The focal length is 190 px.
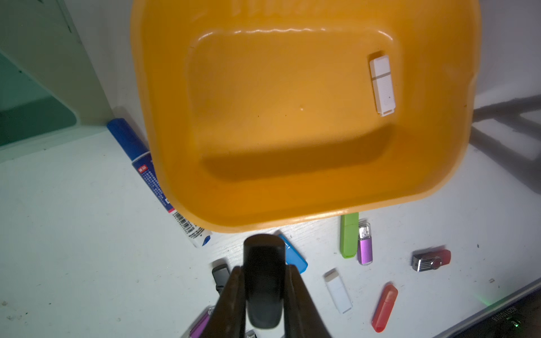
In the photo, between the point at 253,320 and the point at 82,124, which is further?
the point at 82,124

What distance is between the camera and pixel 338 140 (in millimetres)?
196

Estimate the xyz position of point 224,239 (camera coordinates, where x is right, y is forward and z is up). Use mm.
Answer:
(-48, 205, -73)

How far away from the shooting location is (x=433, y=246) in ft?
0.812

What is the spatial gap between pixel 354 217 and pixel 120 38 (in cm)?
27.5

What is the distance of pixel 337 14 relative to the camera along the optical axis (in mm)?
170

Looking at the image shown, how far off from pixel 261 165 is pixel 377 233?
164 millimetres

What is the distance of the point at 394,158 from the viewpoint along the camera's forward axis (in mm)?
204

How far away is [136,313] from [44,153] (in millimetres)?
169

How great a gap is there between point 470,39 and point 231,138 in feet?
0.666

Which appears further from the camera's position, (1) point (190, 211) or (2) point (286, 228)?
(2) point (286, 228)

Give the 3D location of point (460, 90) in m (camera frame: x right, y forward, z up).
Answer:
(0.161, 0.158, 0.060)

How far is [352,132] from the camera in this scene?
19.7 centimetres

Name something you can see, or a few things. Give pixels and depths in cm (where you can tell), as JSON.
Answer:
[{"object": "storage box", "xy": [292, 205]}, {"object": "black usb flash drive", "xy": [264, 257], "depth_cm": 8.1}]

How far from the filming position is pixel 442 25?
0.504 feet

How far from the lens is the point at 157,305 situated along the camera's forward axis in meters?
0.204

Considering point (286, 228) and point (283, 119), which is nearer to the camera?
point (283, 119)

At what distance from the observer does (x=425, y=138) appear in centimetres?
18.6
